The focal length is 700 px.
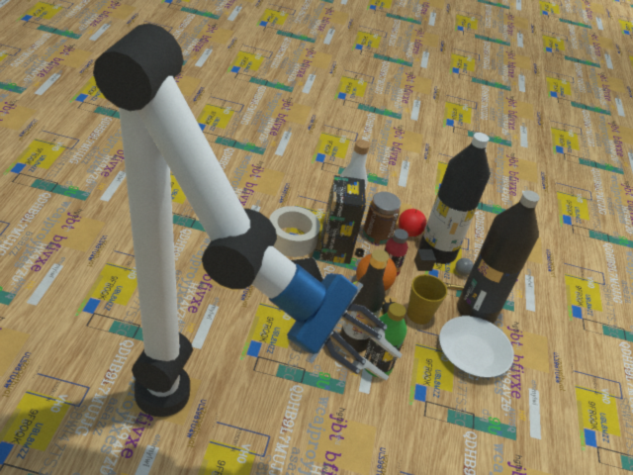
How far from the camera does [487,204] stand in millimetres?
1730

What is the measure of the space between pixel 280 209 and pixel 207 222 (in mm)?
690

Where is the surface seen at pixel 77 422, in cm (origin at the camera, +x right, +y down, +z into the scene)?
(-38.7, 29.9, 113.2)

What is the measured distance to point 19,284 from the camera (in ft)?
4.326

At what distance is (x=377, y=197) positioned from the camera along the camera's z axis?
151.2 centimetres

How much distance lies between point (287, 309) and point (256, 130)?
999mm

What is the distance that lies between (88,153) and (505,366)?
3.413 feet

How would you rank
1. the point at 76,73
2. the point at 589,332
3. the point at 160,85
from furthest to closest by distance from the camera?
the point at 76,73, the point at 589,332, the point at 160,85

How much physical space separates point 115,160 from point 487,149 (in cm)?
97.9

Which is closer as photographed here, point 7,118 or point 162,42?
point 162,42

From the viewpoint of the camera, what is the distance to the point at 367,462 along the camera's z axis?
45.70 inches

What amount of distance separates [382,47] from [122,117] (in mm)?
1581

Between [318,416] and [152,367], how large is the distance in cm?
30.8

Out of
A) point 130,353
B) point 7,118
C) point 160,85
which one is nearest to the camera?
point 160,85

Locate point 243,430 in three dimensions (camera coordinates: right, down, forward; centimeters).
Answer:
(-12.2, 32.3, 116.8)

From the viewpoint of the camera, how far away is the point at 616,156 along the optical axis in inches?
78.28

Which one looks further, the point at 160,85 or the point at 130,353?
the point at 130,353

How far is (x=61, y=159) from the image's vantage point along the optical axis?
1.600m

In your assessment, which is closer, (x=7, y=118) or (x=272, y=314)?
(x=272, y=314)

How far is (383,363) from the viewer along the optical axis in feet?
4.144

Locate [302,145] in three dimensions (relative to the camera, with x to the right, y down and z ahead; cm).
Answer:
(-3.7, -23.4, 178.7)

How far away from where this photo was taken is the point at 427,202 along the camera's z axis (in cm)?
169.8

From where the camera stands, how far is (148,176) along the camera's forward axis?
2.791ft
